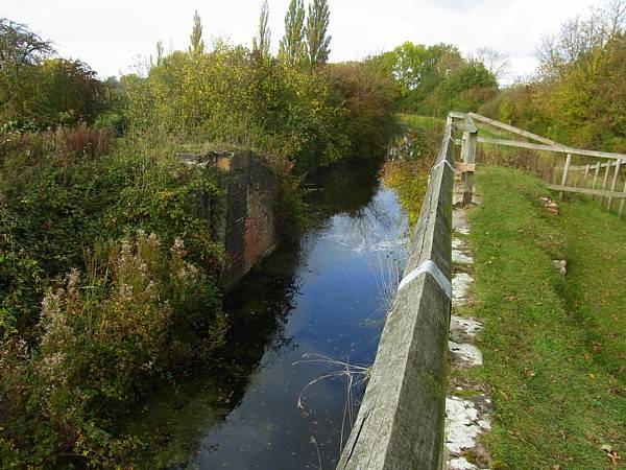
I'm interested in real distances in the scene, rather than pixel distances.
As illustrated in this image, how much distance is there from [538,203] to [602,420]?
7.79 m

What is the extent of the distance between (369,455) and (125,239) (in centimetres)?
638

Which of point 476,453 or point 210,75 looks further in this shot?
point 210,75

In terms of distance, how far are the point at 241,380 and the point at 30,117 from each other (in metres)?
8.32

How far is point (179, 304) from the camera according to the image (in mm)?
6707

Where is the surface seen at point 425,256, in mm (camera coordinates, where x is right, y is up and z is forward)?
(420, -80, 1749)

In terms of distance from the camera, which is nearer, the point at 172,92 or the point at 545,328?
the point at 545,328

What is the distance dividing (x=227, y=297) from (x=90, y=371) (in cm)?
423

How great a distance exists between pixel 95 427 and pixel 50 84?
1011 centimetres

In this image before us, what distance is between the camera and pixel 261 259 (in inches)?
451

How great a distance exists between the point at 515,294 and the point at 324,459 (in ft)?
9.24

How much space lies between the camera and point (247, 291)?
9.83 m

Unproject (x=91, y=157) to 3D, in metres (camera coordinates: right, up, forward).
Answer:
(-3.97, 1.39, 8.38)

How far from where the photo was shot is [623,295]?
6.18m

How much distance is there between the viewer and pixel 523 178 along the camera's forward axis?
12.1 metres

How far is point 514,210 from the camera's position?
8.33 metres

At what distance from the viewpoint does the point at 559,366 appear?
11.9 feet

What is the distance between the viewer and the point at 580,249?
26.3 feet

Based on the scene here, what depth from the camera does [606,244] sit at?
8.60 metres

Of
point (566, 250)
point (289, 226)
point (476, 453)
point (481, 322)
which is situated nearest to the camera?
point (476, 453)

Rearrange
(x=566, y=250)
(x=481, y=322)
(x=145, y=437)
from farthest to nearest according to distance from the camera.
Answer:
1. (x=566, y=250)
2. (x=145, y=437)
3. (x=481, y=322)

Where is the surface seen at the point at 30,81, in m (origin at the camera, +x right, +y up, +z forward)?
(-6.81, 3.69, 11.28)
